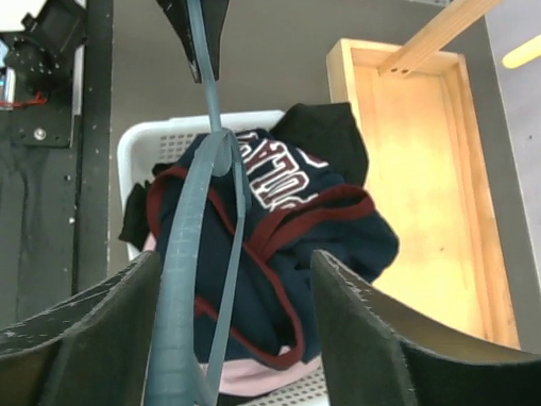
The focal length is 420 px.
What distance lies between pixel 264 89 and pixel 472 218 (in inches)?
15.61

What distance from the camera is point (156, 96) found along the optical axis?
585 mm

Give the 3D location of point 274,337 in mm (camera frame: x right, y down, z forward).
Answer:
(3, 114, 353)

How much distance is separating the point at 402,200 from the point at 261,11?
38.1 cm

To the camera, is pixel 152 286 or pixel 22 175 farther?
pixel 22 175

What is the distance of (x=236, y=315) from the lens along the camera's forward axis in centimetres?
34.8

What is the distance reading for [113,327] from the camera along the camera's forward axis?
3.53 inches

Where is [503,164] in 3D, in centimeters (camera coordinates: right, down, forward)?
(42.0, -7.0, 77.4)

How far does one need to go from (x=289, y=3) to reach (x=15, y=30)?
448mm

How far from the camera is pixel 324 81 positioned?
0.69 m

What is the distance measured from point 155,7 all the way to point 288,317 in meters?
0.51

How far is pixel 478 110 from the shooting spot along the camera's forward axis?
0.79m

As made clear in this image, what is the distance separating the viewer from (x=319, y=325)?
0.434 feet

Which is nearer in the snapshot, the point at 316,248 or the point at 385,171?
the point at 316,248

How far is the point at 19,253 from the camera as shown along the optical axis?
18.66 inches

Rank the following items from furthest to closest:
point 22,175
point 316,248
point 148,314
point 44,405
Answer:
1. point 22,175
2. point 316,248
3. point 148,314
4. point 44,405

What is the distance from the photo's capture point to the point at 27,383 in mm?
54

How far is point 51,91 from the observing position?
1.702 ft

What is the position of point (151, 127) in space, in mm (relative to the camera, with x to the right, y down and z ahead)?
(-133, -85, 458)

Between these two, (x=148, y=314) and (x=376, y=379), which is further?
(x=148, y=314)

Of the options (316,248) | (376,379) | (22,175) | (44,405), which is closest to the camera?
(44,405)

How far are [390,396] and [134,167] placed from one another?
438 mm

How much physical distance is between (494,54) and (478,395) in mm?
930
